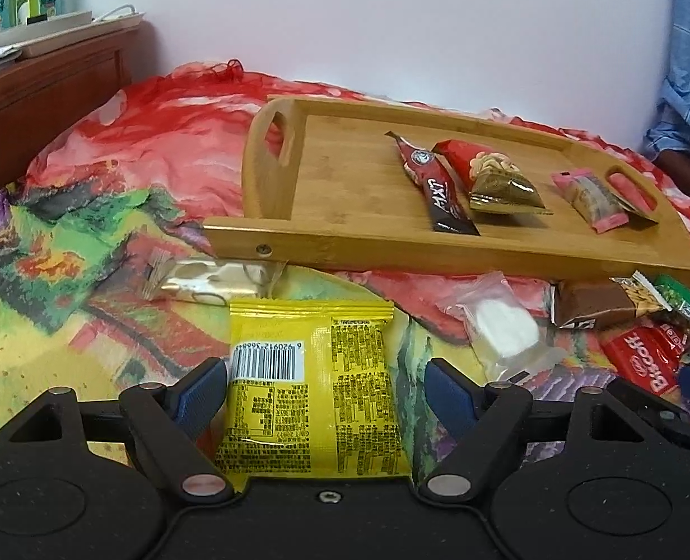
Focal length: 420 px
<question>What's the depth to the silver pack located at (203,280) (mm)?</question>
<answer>198</answer>
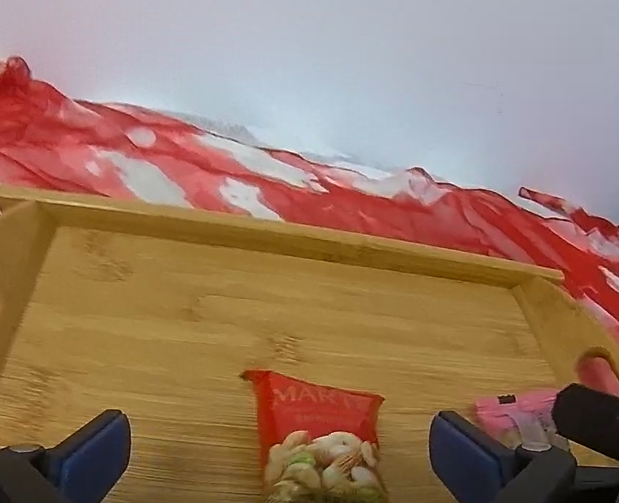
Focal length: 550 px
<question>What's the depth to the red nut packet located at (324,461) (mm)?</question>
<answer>175</answer>
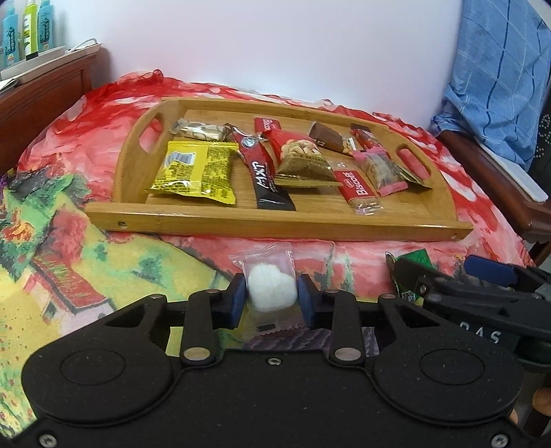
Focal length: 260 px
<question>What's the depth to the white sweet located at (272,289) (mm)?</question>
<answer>140</answer>
